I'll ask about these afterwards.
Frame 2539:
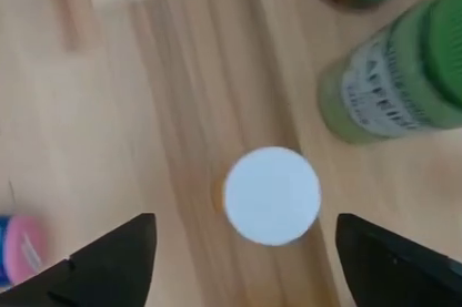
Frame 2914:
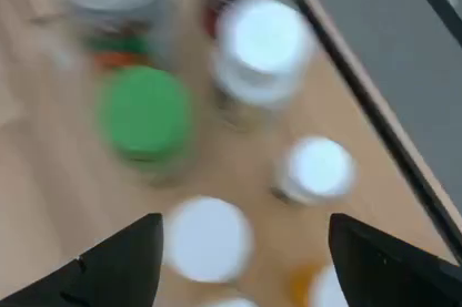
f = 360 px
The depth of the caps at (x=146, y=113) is 17 centimeters.
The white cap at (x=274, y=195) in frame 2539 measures 4 centimeters across.
